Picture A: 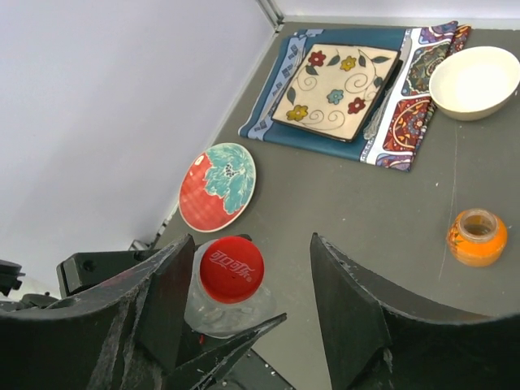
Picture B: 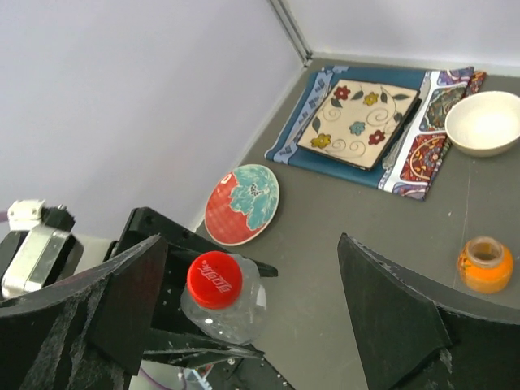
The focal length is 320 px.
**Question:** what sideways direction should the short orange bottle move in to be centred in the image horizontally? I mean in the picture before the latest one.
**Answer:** left

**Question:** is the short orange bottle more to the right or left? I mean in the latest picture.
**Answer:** right

